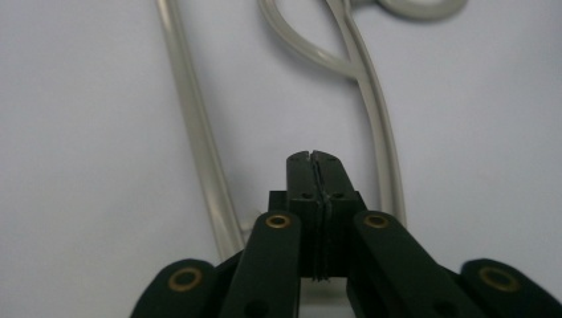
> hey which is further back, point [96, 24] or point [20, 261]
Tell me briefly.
Comparing point [96, 24] with point [20, 261], the object at greater depth is point [96, 24].
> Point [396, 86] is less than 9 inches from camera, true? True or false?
True.
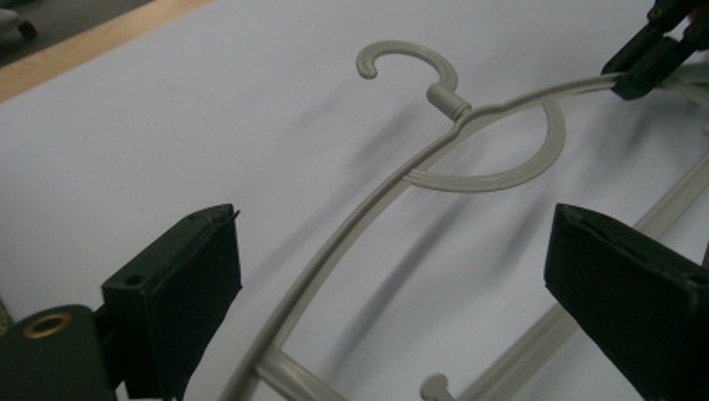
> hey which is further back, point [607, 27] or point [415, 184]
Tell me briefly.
Comparing point [607, 27] with point [415, 184], the object at greater depth is point [607, 27].
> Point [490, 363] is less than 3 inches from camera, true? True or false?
False.
